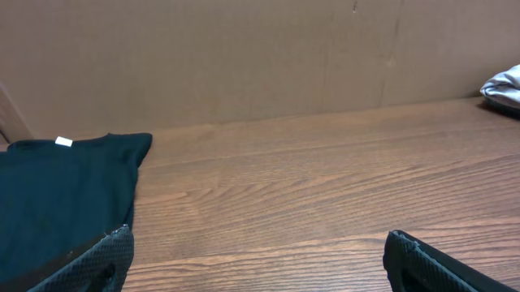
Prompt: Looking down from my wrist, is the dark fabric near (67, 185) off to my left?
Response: yes

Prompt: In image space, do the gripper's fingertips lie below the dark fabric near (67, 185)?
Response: yes

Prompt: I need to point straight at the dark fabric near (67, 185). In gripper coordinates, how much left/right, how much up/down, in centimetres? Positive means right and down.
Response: (-27.5, 14.0)

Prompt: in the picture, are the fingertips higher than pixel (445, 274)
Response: yes

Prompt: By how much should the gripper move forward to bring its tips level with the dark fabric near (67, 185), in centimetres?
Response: 23.7

